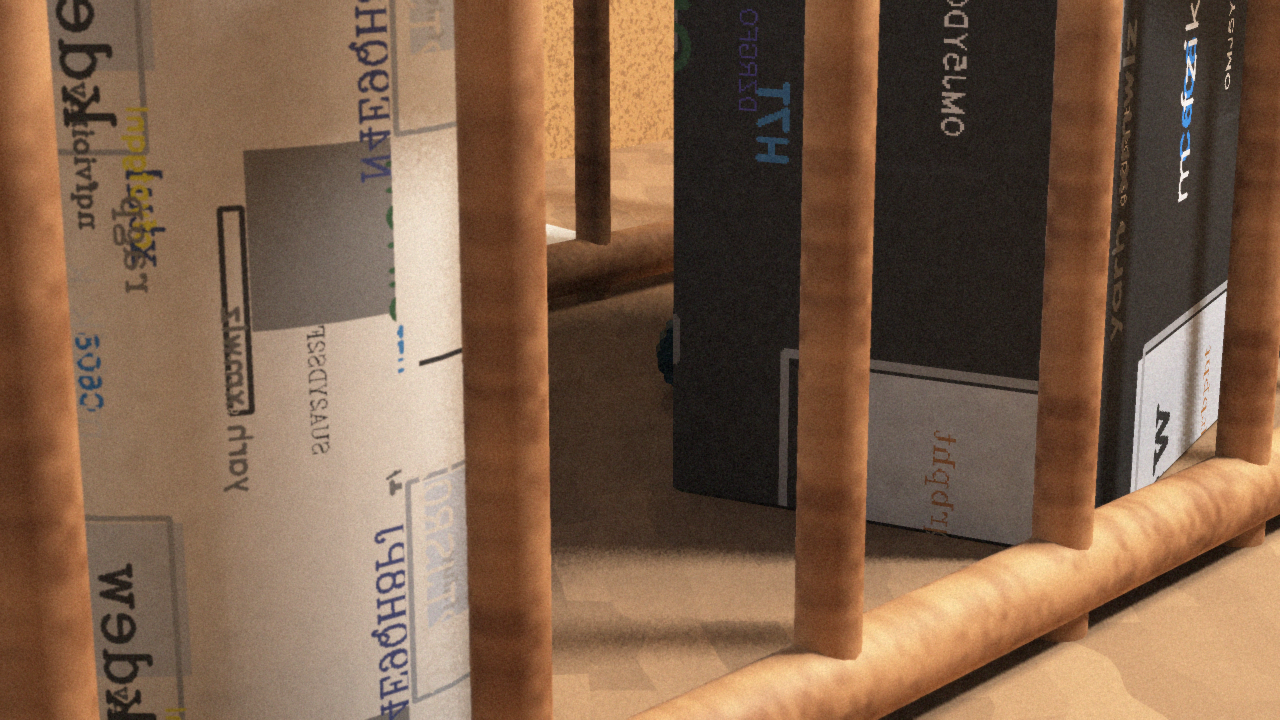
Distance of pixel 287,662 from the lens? Around 19.4 cm
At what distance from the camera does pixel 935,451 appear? Around 28.2 cm
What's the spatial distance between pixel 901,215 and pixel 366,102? Around 10.9 cm
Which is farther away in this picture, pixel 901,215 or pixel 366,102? Pixel 901,215
